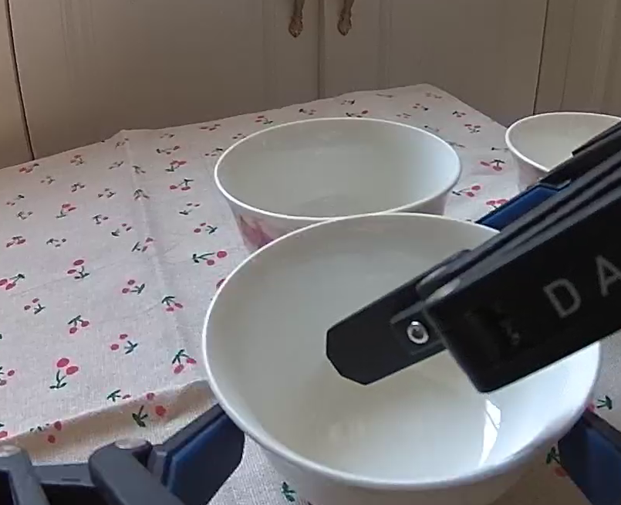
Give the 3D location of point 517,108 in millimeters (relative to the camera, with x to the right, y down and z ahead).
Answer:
(333, -241, 882)

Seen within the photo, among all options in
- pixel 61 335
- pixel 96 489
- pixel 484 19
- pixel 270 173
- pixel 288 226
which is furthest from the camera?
pixel 484 19

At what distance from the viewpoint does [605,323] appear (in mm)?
70

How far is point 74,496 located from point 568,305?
0.085 metres

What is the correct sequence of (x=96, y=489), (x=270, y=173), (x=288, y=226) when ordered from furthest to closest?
1. (x=270, y=173)
2. (x=288, y=226)
3. (x=96, y=489)

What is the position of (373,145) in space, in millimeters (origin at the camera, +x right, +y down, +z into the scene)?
(32, -56, 295)

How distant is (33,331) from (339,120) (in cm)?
18.8

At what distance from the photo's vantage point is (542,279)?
0.244 ft

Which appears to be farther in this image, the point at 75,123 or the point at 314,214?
the point at 75,123

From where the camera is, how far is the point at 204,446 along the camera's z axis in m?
0.120

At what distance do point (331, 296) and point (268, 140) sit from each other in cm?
12.5

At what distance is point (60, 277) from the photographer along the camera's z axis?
286 millimetres

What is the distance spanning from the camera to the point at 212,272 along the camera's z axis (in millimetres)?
281

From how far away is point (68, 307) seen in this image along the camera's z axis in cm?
26.4

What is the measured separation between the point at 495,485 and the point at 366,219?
0.102 m

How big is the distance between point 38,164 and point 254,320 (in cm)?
32.7

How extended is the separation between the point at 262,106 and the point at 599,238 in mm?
700

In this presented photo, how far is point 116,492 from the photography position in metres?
0.082

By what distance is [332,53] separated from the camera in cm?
72.6

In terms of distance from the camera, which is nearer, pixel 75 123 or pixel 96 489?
pixel 96 489

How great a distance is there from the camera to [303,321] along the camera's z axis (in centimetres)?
18.3

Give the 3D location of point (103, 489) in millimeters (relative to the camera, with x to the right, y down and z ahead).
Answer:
(-36, 38, 86)
